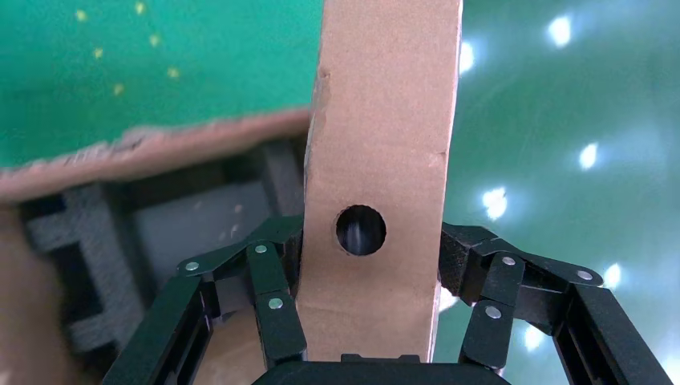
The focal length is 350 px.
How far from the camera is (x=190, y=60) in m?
0.508

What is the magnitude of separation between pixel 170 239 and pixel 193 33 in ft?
1.028

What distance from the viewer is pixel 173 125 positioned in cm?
50.6

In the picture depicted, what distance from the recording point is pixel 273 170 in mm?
563

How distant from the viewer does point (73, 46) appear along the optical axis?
46.4 cm

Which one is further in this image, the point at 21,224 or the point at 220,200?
the point at 220,200

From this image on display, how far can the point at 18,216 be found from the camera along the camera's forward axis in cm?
40.2

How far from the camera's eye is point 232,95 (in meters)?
0.529

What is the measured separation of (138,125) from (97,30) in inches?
5.33

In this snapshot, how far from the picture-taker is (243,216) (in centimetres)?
58.3

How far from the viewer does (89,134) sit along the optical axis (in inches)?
18.65

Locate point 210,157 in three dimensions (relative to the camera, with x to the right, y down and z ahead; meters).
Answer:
(-0.197, -0.058, 0.521)

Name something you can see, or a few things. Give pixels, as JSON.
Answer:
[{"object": "box", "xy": [382, 121]}]

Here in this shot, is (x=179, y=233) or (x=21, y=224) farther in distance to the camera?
(x=179, y=233)

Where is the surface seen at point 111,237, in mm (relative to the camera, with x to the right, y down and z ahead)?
(-298, 52, 446)

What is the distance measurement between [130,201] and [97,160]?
0.212 metres
